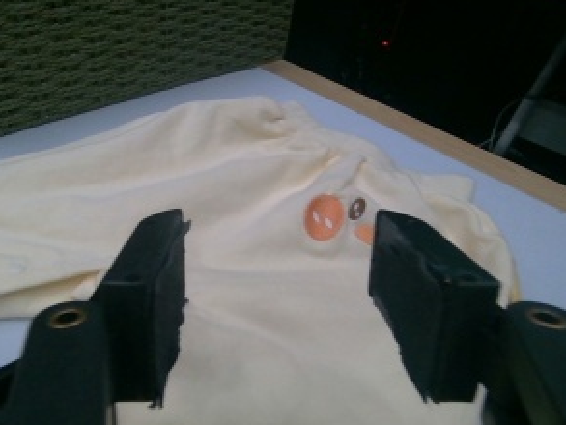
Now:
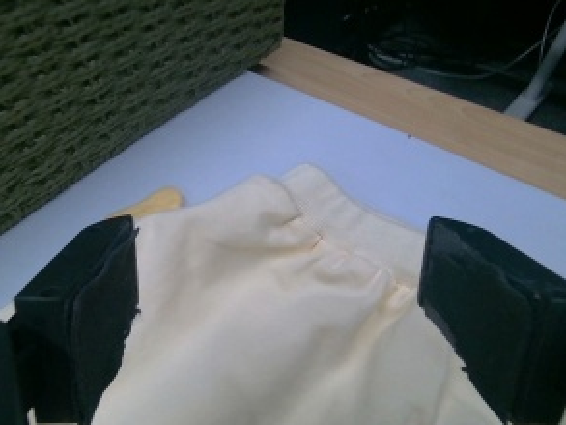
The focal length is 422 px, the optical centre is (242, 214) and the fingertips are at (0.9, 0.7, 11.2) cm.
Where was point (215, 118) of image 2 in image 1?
[233, 84]
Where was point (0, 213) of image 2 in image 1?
[95, 94]
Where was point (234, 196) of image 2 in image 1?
[248, 99]
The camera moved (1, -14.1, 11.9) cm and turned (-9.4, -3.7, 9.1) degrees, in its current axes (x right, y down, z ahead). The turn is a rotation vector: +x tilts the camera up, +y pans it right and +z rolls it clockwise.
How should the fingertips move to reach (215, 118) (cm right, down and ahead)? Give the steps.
Match in image 1: (233, 84)
Lens distortion: small
With the camera's turn undone = (233, 84) rotated by (9.4, 3.7, -9.1) degrees = (233, 5)
Disparity in y = 5 - 118 = -113 px
Pixels from centre = 5 - 214 = -209 px
Depth = (focal length * move down - pixels from centre * move ahead) / disparity = (422 * (-14.1) - (-209) * 11.9) / (-113) = (-5950.2 - (-2487.1)) / (-113) = -3463.1 / (-113) = 30.6 cm
Right of the camera = (x - centre x) * depth / focal length = (215 - 242) * 30.6 / 422 = -2.0 cm
Down from the camera = (y - centre y) * depth / focal length = (118 - 214) * 30.6 / 422 = -7.0 cm
From the fingertips = (right, down, depth) - fingertips = (-2.0, -7.0, 30.6) - (0.9, 0.7, 11.2) = (-2.9, -7.7, 19.4) cm
If I closed now, would that point be between the fingertips? no
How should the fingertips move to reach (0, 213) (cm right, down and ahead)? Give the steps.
Match in image 1: (95, 94)
Lens distortion: small
With the camera's turn undone = (95, 94) rotated by (9.4, 3.7, -9.1) degrees = (94, 43)
Disparity in y = 43 - 213 = -170 px
Pixels from centre = 43 - 214 = -171 px
Depth = (focal length * move down - pixels from centre * move ahead) / disparity = (422 * (-14.1) - (-171) * 11.9) / (-170) = (-5950.2 - (-2034.9)) / (-170) = -3915.3 / (-170) = 23.0 cm
Right of the camera ≈ -13.3 cm
Down from the camera ≈ 0.0 cm
From the fingertips = (right, down, depth) - fingertips = (-13.3, 0.0, 23.0) - (0.9, 0.7, 11.2) = (-14.2, -0.7, 11.8) cm
If I closed now, would that point be between the fingertips? no
